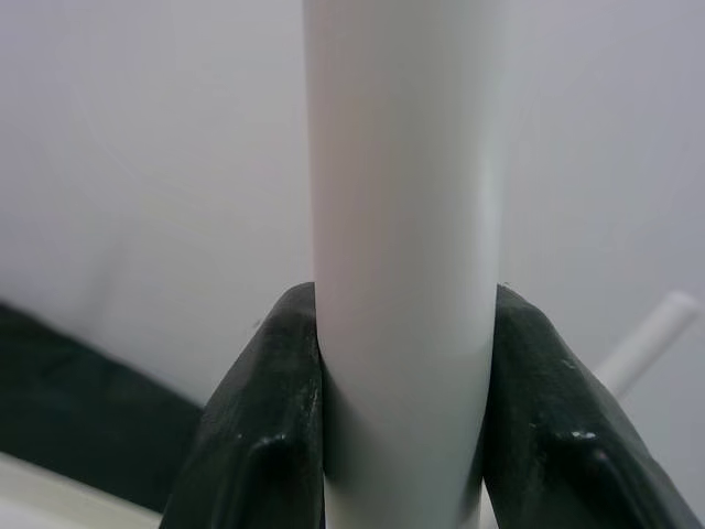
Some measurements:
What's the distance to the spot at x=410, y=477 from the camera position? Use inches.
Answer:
2.6 in
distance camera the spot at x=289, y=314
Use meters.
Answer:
0.071 m
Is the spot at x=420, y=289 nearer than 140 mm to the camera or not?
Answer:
yes
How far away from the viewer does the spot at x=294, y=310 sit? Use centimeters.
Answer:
7.2 cm
